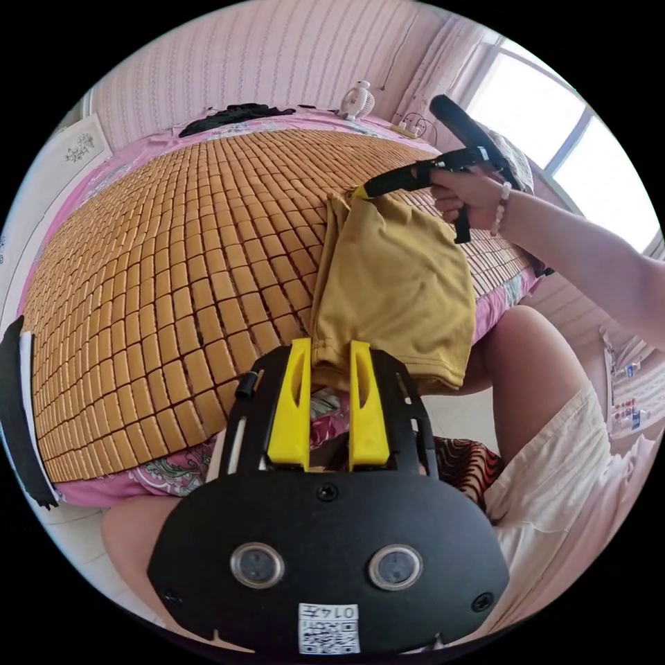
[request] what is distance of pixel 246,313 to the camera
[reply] Looks like 19.0 cm.
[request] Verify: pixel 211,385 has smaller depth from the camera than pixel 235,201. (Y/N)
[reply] Y.
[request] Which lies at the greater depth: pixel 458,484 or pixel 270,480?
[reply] pixel 458,484
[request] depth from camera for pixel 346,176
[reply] Close to 35.0 cm.
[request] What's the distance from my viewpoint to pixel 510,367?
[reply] Roughly 27.2 cm from the viewpoint.
